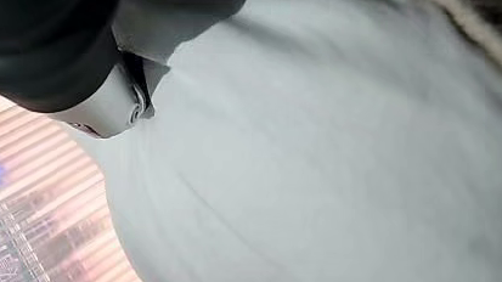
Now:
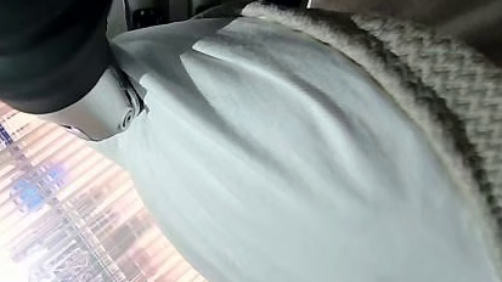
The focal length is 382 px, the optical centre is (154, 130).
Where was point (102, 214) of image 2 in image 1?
[40, 221]
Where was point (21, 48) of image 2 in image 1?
on the gripper
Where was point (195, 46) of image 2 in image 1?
moved
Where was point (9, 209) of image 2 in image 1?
out of view
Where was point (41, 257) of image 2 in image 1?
out of view
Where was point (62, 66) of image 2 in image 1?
on the gripper
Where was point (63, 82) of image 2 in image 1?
on the gripper
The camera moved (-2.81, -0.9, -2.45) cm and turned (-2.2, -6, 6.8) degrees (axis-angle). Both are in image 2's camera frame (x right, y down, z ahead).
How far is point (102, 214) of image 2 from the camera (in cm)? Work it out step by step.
Match in image 1: (40, 221)
Lens distortion: small
With the camera's turn undone = (40, 221) rotated by (2.2, 6, -6.8) degrees = (93, 214)
Shift in x = 93 - 102 = -9 px, too small to triangulate
Depth ~ 136.5 cm
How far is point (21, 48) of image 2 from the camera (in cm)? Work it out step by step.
Match in image 1: it moves with the camera, so can't triangulate
Depth ~ 6.6 cm
